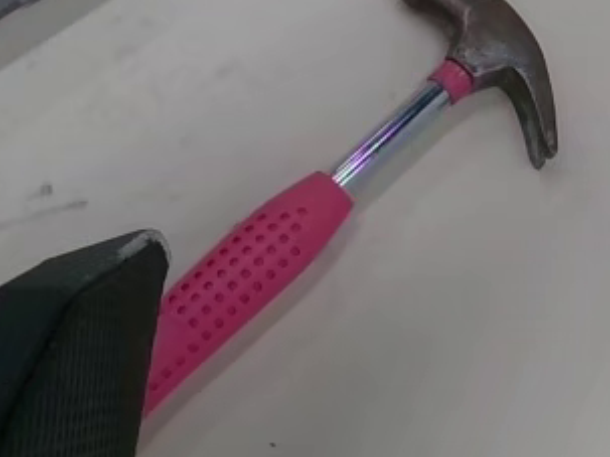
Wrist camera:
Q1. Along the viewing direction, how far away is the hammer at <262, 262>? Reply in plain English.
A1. It's roughly 22 cm from the lens.

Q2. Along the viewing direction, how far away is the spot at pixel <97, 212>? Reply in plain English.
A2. It's roughly 23 cm from the lens.

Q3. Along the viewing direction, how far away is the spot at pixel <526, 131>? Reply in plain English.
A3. It's roughly 23 cm from the lens.

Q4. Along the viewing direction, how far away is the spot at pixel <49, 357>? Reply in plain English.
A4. It's roughly 7 cm from the lens.

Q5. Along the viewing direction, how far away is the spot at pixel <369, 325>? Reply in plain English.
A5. It's roughly 22 cm from the lens.

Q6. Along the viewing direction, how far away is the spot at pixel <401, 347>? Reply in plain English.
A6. It's roughly 22 cm from the lens.

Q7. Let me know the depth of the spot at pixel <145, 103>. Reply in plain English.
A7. 24 cm or so.

